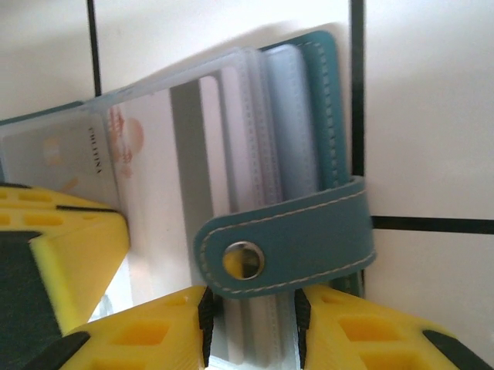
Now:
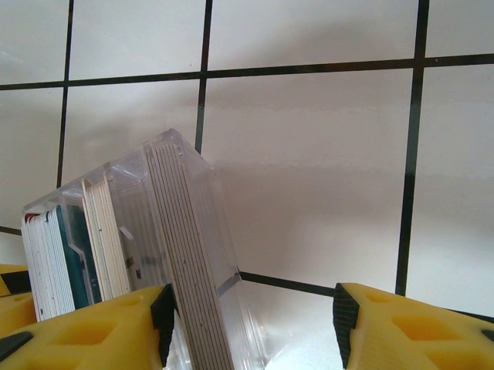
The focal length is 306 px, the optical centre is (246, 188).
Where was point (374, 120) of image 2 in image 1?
out of view
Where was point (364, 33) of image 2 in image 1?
out of view
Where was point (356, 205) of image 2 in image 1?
out of view
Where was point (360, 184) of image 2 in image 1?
out of view
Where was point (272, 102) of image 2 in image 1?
out of view
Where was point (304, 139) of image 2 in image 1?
out of view
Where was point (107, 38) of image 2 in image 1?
out of view
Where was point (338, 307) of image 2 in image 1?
on the gripper
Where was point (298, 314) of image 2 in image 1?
out of view
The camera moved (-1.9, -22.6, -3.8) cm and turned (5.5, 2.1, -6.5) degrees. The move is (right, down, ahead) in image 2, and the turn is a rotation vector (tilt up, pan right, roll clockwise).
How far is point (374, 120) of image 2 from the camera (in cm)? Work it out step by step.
Same point in image 1: out of view, so can't triangulate
Depth ≈ 12.9 cm
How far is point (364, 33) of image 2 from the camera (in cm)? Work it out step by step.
Same point in image 1: out of view, so can't triangulate
Depth ≈ 13.1 cm
